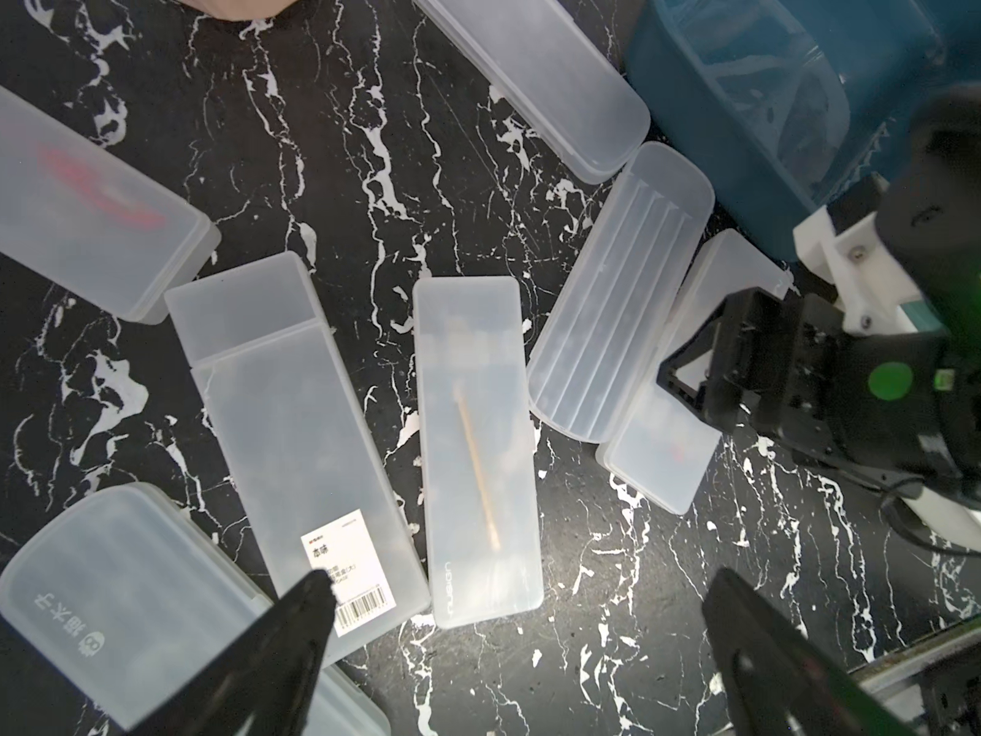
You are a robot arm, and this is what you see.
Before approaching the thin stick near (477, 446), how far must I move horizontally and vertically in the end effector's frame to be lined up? Move 0.028 m left and 0.073 m down.
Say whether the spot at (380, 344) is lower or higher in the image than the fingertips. The spot at (380, 344) is higher in the image.
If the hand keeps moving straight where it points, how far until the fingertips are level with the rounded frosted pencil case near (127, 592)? 0.075 m along the approach axis.
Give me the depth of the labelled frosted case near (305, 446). Close to 0.229 m.
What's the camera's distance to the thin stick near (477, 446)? Around 0.256 m.
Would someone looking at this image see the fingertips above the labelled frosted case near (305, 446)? No.
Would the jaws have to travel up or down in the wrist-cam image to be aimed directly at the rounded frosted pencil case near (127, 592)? I'd say down.
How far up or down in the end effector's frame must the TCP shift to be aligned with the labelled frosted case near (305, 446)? The gripper should go 0.056 m down.
